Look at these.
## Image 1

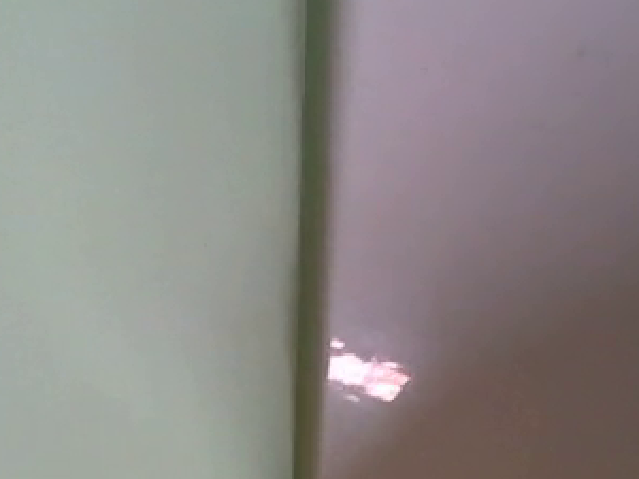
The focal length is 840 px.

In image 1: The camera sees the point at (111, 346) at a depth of 4 inches.
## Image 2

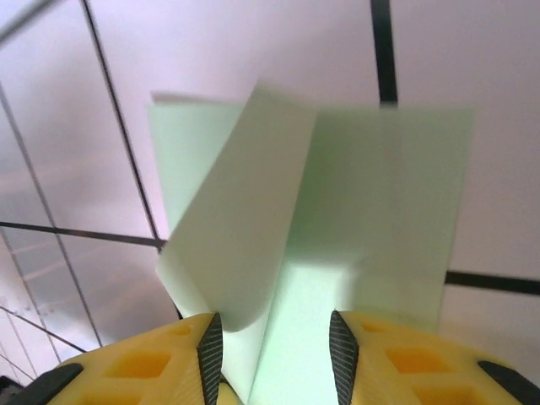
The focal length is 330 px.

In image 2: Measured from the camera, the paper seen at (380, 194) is 3 inches away.
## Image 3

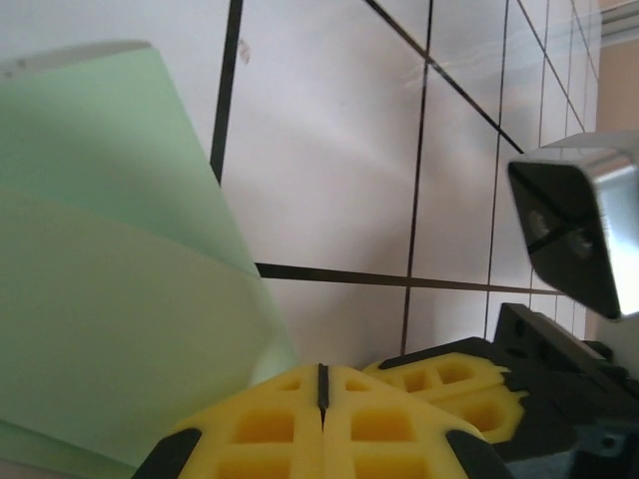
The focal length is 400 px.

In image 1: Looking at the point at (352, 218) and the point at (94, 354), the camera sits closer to the point at (352, 218).
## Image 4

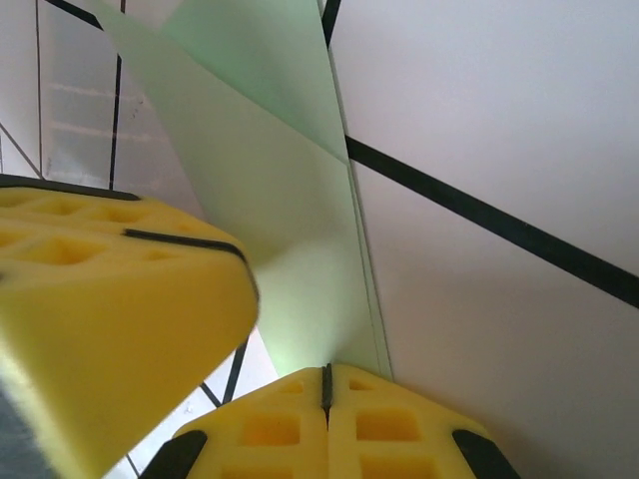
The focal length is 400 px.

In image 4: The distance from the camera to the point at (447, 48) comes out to 3 inches.
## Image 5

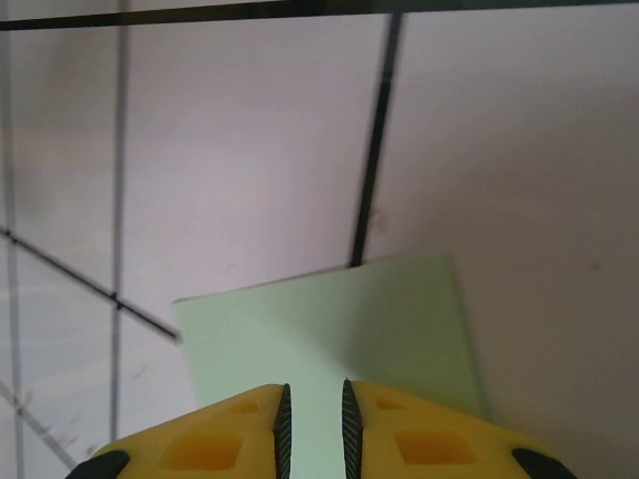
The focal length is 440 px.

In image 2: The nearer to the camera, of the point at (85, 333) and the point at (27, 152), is the point at (27, 152).
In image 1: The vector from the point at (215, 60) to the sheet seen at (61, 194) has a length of 1 inch.
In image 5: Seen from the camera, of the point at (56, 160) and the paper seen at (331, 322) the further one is the point at (56, 160).
